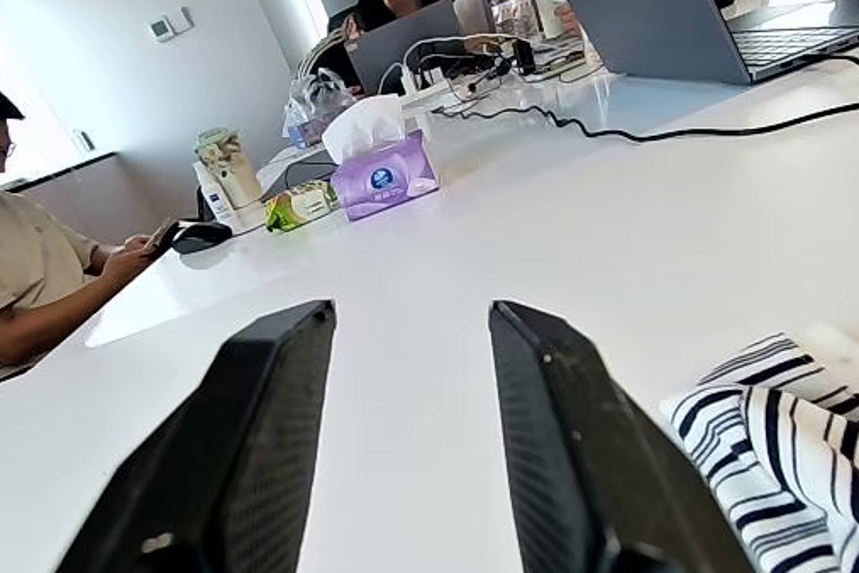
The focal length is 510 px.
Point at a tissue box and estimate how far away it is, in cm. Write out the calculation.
Location: (376, 180)
Edge pixels: (338, 196), (428, 160)
Size in pixels = sqrt((428 - 338)^2 + (196 - 160)^2) = 97 px
Actual size: about 11.5 cm
Distance = focal length * actual size / size in pixels = 510 * 11.5 / 97 = 60.5 cm
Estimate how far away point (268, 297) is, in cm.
51.9
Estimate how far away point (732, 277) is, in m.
0.26
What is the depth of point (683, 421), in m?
0.19
